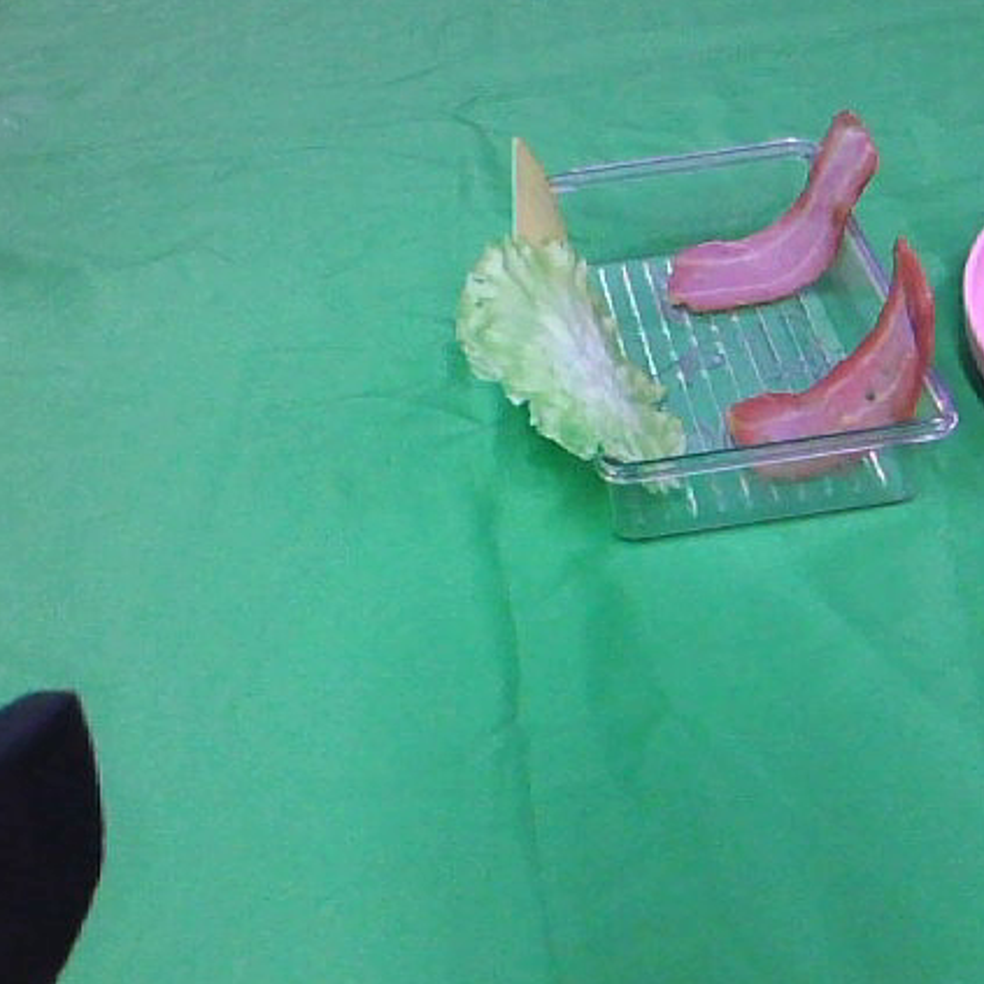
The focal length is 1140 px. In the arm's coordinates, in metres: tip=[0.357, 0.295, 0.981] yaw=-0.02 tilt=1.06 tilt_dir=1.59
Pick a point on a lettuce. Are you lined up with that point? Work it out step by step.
Lettuce: at (536, 333)
Where the gripper would land if lowered straight down: below the image
Gap right in the image ≈ -0.010 m
Gap up in the image ≈ 0.264 m
Image right, in the arm's axes = (cos(yaw), sin(yaw)) = (cos(-0.02), sin(-0.02)) = (1.000, -0.020)
Image up, in the arm's axes = (-sin(yaw), cos(yaw)) = (0.020, 1.000)
Move = gap right * image right + gap up * image up = -0.010 * (1.000, -0.020) + 0.264 * (0.020, 1.000) = (-0.005, 0.264) m
Goal = tip + move = (0.357, 0.295) + (-0.005, 0.264) = (0.352, 0.559) m
Distance to move = sqrt((-0.005)^2 + 0.264^2) = 0.264 m
Lined up (within 0.02 m)? 0.264 >= 0.02, so no
